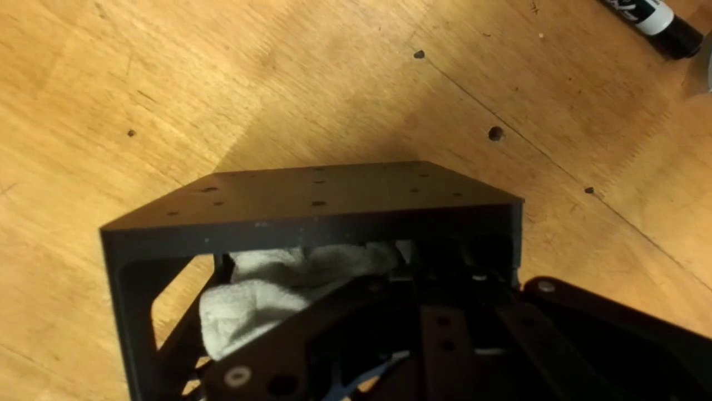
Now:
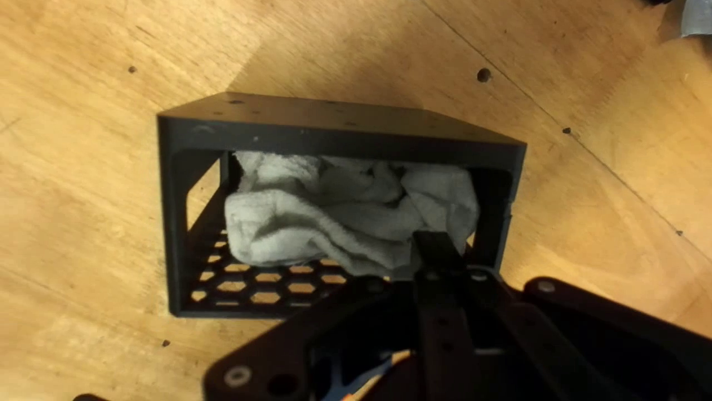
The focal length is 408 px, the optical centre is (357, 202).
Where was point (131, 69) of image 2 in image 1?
[130, 132]
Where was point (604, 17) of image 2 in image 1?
[621, 73]
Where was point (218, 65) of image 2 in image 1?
[218, 128]
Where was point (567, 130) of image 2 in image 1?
[590, 190]
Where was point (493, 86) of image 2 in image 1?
[505, 145]
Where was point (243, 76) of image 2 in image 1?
[244, 138]
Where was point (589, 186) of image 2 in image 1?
[619, 249]
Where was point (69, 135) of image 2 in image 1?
[64, 199]
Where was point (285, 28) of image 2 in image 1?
[286, 89]
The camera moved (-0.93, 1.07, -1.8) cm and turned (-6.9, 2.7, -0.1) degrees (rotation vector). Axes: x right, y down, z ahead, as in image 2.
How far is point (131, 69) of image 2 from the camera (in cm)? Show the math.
Match in image 1: (130, 132)
Lens distortion: small
Corrected for the turn = (130, 132) rotated by (6.9, -2.7, 0.1) degrees = (97, 77)
Shift in x = 97 − 131 = -34 px
Pixels from centre = 97 − 357 = -260 px
Depth = (focal length × move right − pixels from centre × move ahead) ÷ shift = (408 × (-0.93) − (-260) × (-1.8)) ÷ (-34) = (-379.44 − 468) ÷ (-34) = -847.44 ÷ (-34) = 24.9 cm
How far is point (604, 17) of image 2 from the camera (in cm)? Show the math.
Match in image 1: (621, 73)
Lens distortion: small
Corrected for the turn = (621, 73) rotated by (6.9, -2.7, 0.1) degrees = (606, 22)
Shift in y = 22 − 17 = 5 px, too small to triangulate
Depth ≈ 27.4 cm
